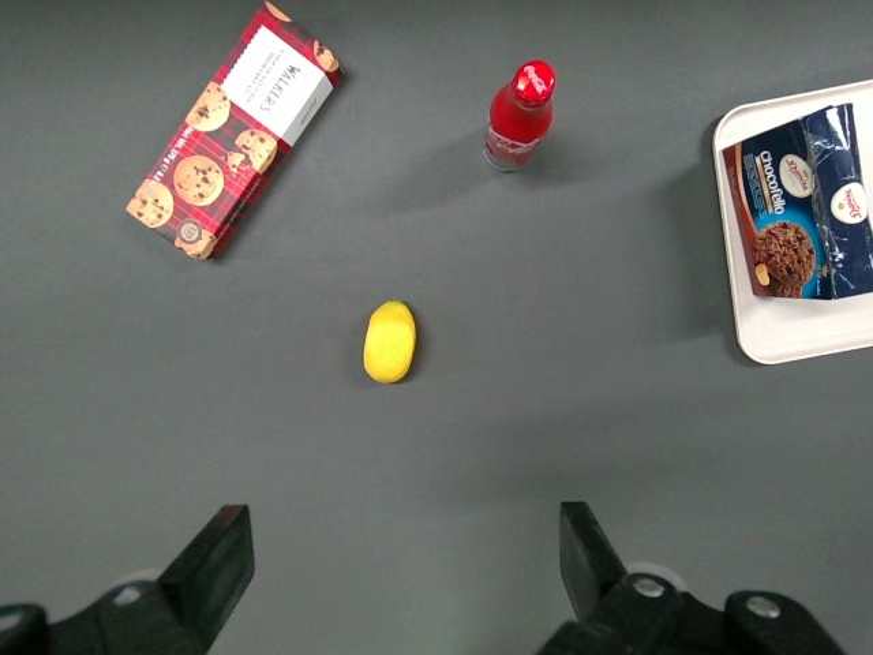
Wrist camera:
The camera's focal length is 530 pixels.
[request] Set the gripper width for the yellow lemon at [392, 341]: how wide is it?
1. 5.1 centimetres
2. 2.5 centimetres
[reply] 1.
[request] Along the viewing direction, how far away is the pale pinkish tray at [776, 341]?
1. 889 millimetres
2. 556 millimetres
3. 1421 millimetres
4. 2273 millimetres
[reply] 2.
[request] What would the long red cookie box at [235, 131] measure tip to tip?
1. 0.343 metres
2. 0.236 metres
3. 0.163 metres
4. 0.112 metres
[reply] 2.
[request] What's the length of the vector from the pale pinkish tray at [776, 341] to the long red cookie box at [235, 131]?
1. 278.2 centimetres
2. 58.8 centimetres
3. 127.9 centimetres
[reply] 2.
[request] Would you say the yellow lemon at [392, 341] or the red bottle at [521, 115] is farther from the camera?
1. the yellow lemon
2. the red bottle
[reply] 1.
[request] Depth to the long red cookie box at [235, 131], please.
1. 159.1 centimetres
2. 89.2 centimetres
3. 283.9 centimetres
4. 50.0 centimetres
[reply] 4.
